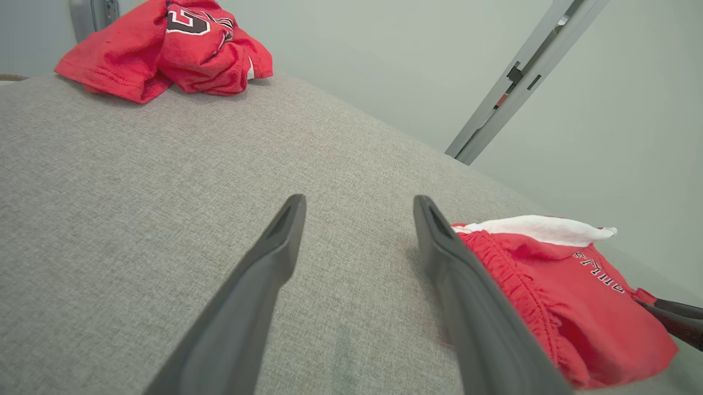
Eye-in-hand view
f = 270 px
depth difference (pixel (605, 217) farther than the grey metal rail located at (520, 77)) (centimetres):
12.1
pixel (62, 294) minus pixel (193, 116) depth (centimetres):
-12.0
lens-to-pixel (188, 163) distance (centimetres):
20.3
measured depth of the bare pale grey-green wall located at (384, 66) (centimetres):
61.9
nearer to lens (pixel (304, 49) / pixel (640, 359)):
pixel (640, 359)
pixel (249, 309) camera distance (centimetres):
6.2
